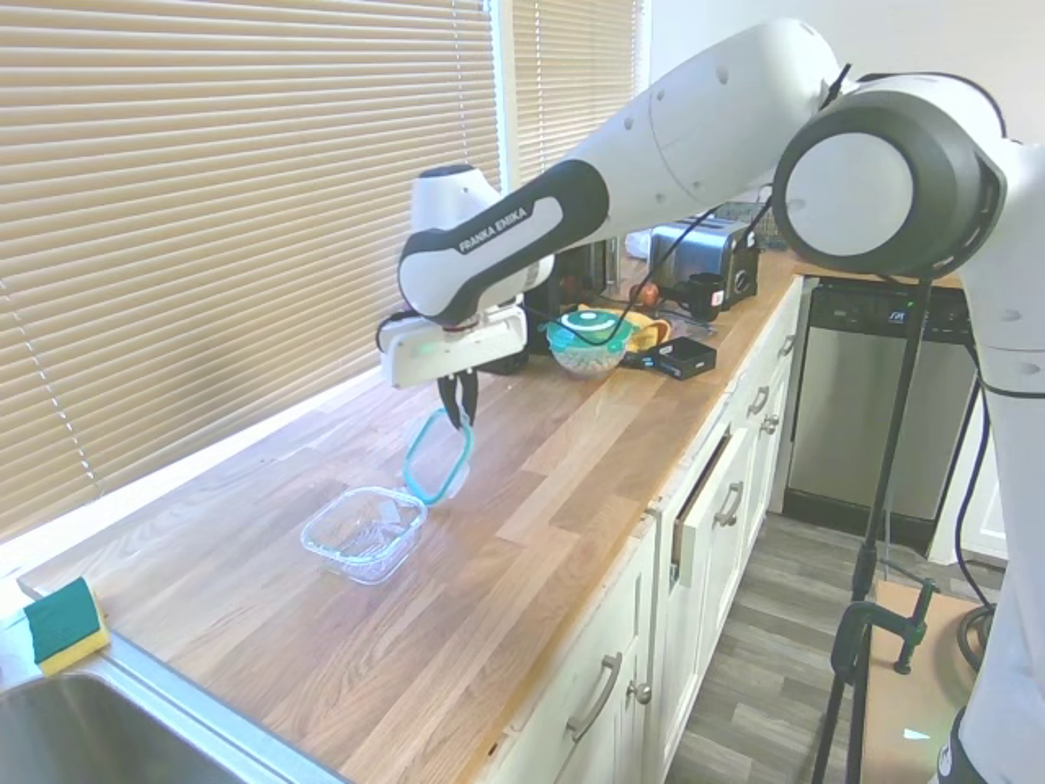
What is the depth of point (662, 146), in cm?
48.3
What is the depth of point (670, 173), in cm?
48.5
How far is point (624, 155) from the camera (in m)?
0.50
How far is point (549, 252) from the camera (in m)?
0.54
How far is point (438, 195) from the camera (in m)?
0.69
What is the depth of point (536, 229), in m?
0.54
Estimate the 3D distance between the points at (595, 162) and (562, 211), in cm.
4.5
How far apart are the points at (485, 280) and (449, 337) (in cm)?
23.2
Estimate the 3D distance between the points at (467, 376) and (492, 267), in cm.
30.2
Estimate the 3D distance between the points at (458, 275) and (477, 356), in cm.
25.2
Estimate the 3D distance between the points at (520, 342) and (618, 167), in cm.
39.6
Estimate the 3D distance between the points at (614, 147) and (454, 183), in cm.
24.2
